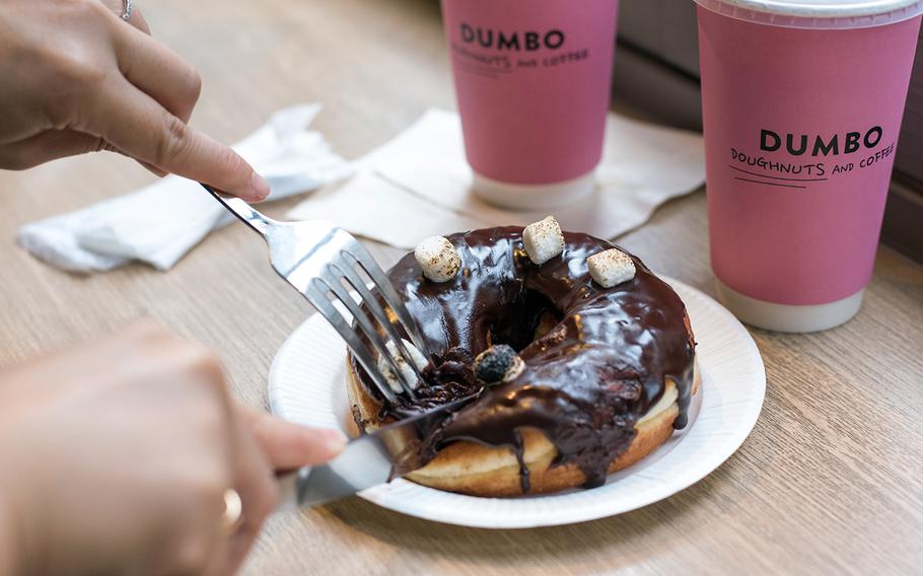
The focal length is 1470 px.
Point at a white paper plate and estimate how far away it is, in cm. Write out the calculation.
Pixel: (622, 493)
Endpoints: (273, 412), (756, 420)
Span in the image = √((756 − 273)² + (420 − 412)²) = 483 px
Physical span ≈ 14.3 cm
Distance = focal length × physical span / span in the image = 1470 × 14.3 / 483 = 43.5 cm
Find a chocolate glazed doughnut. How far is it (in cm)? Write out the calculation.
Pixel: (564, 376)
Endpoints: (351, 379), (692, 358)
Span in the image = √((692 − 351)² + (379 − 358)²) = 342 px
Physical span ≈ 9.7 cm
Distance = focal length × physical span / span in the image = 1470 × 9.7 / 342 = 41.7 cm
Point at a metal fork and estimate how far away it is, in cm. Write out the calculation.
Pixel: (336, 281)
Endpoints: (208, 186), (421, 376)
Span in the image = √((421 − 208)² + (376 − 186)²) = 285 px
Physical span ≈ 8.4 cm
Distance = focal length × physical span / span in the image = 1470 × 8.4 / 285 = 43.3 cm
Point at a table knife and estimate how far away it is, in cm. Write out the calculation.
Pixel: (361, 462)
Endpoints: (276, 507), (473, 398)
Span in the image = √((473 − 276)² + (507 − 398)²) = 225 px
Physical span ≈ 6.0 cm
Distance = focal length × physical span / span in the image = 1470 × 6.0 / 225 = 39.2 cm
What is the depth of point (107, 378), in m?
0.33
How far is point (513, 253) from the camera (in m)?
0.47
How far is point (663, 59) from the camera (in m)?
0.63
